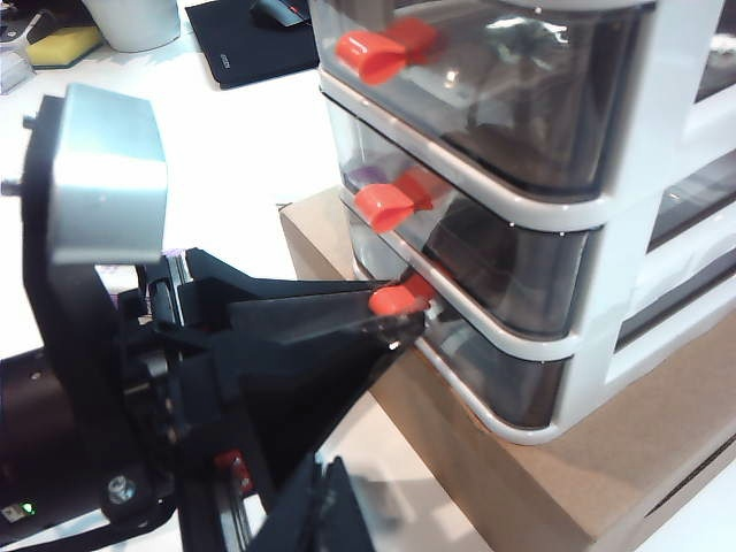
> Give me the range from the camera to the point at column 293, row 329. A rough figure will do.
0.20 metres
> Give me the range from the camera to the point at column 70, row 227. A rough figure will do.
0.11 metres
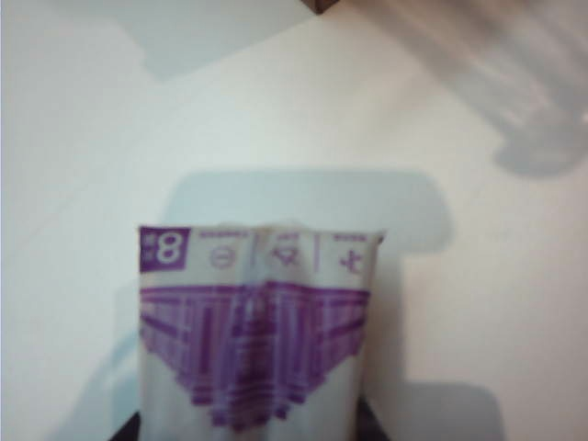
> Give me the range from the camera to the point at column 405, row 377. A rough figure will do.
0.11 metres
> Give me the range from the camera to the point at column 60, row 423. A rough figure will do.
0.11 metres
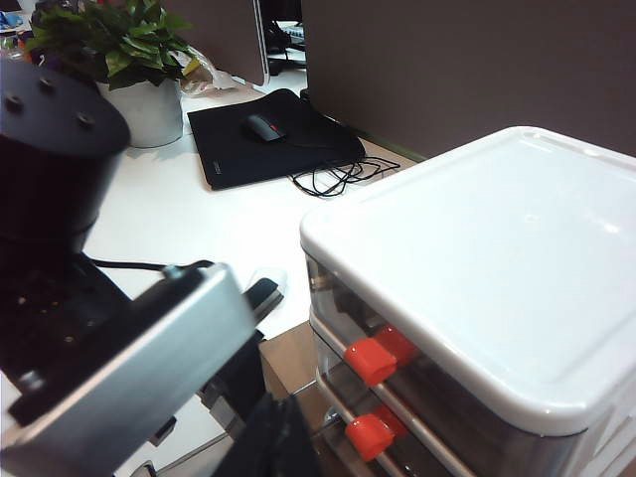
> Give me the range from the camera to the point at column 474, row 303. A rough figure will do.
0.15 metres
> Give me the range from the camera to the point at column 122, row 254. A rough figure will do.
0.63 metres
